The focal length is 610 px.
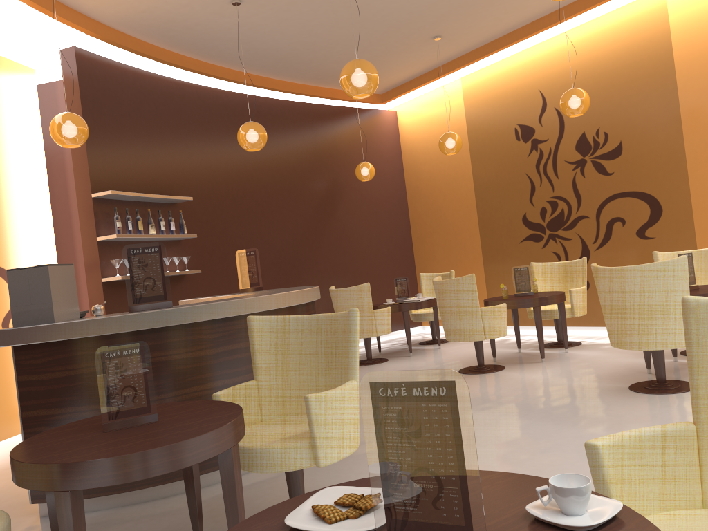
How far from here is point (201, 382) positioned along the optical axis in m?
3.70

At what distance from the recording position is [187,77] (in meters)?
7.82

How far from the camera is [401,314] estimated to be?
10.2 m

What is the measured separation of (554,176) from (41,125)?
640 centimetres

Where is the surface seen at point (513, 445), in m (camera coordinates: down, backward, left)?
(1.11, -3.79, -0.98)

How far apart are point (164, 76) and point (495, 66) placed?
4530 millimetres

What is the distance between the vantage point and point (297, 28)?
698cm

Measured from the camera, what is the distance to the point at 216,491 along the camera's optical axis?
11.8 feet

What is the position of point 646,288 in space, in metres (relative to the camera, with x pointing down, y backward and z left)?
(0.17, -4.45, -2.13)

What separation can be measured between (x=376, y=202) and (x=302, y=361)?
22.8 feet

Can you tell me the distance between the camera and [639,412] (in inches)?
164

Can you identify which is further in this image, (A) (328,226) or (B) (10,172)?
(A) (328,226)

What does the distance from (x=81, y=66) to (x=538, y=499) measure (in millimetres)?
6495

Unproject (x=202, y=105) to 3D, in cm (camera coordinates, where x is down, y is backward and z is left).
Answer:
(-206, -791, 196)

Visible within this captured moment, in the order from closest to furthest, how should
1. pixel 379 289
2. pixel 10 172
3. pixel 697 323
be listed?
pixel 697 323 → pixel 10 172 → pixel 379 289

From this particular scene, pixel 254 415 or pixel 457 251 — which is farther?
pixel 457 251

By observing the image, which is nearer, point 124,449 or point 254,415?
point 124,449

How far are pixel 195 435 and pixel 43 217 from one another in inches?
210

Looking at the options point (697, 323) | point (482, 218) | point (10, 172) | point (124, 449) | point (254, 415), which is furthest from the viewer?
point (482, 218)

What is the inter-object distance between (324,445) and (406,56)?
6804 millimetres

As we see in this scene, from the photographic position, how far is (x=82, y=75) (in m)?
6.31

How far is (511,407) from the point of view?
15.5 ft

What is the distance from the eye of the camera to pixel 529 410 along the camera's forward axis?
180 inches
